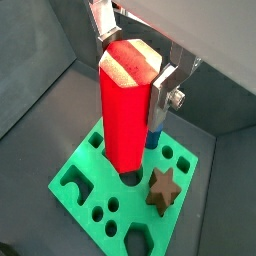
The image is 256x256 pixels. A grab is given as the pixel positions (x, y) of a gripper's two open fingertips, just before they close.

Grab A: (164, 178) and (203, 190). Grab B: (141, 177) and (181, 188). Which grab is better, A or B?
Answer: B

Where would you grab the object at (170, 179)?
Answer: [[144, 175], [177, 211]]

